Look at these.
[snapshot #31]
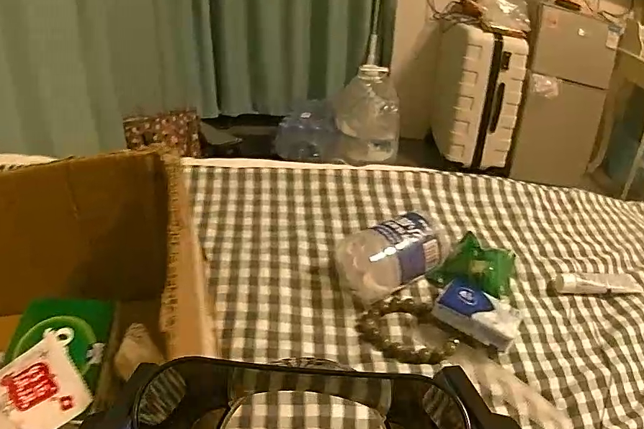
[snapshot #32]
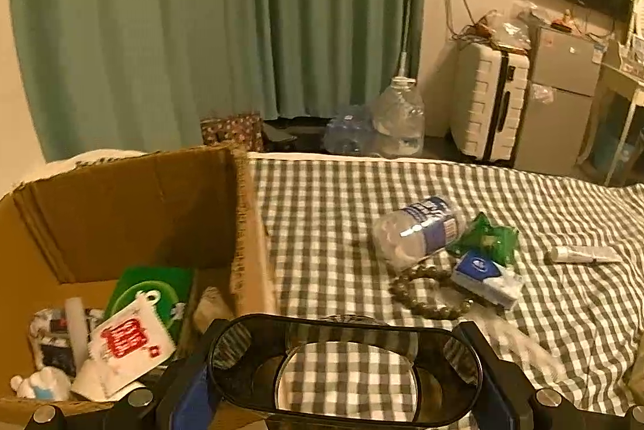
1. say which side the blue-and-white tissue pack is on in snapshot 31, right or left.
Right.
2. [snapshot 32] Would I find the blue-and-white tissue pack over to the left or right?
Right.
